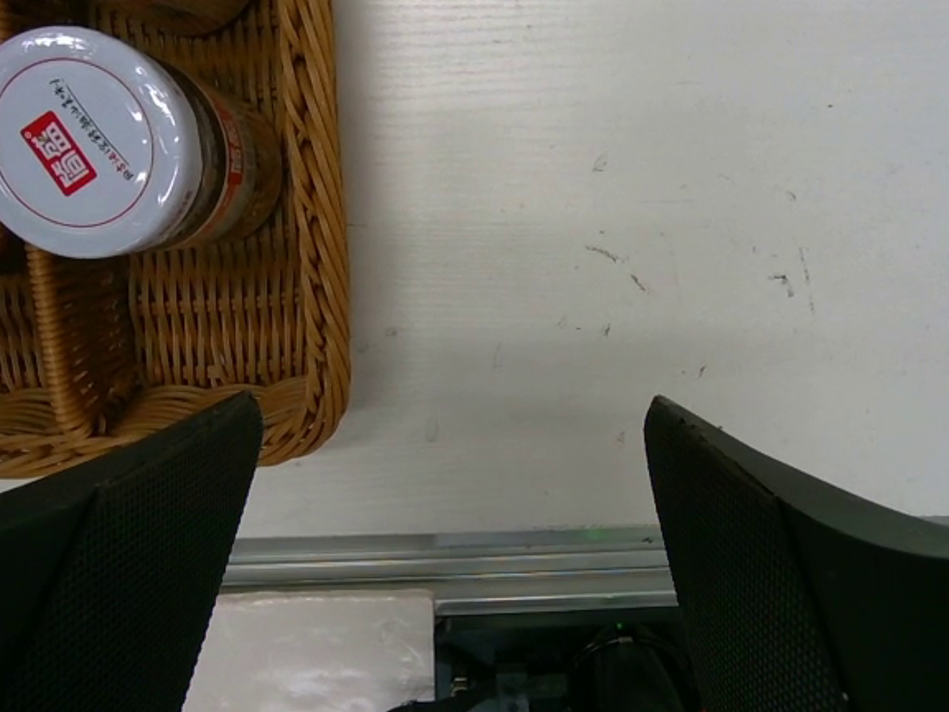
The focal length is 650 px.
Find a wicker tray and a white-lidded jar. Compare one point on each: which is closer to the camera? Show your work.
Wicker tray: pixel (84, 355), depth ≈ 24.8 cm
White-lidded jar: pixel (102, 155), depth ≈ 17.2 cm
Depths: 17.2 < 24.8
Closer to the camera: white-lidded jar
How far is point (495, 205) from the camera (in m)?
0.28
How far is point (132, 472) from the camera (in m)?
0.10
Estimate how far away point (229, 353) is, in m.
0.29
